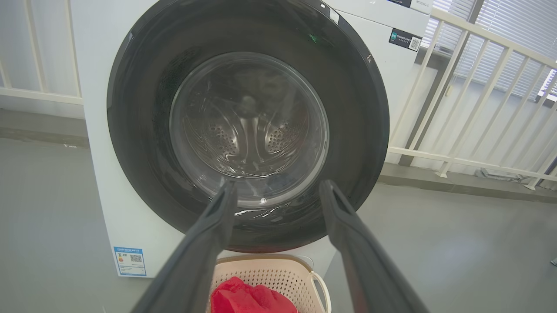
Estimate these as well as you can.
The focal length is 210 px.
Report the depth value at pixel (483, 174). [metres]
Roughly 1.707 metres.

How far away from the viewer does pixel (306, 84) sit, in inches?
The camera is 16.4 inches from pixel (306, 84).

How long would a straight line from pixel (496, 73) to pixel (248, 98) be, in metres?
Approximately 1.786 metres.

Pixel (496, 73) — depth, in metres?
1.305 metres.

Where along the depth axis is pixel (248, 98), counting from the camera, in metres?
I'd say 0.439 metres.

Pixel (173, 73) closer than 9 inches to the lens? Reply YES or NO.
NO

